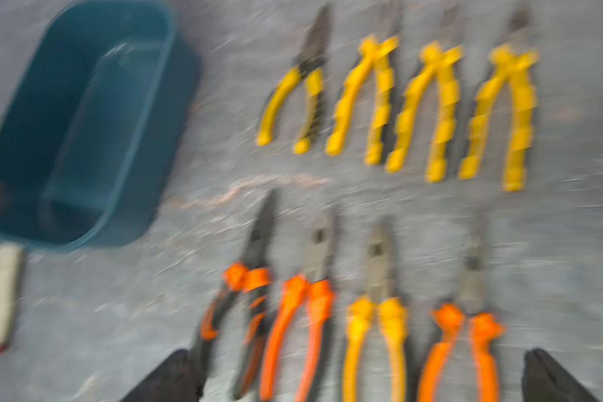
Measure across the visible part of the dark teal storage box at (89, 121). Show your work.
Physical size ≈ 16.7 cm
Edges: (14, 95), (175, 151)
Size in pixels = sqrt((175 - 14)^2 + (151 - 95)^2) = 170 px
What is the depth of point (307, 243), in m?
0.33
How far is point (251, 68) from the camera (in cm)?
41.8
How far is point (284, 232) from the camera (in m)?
0.35
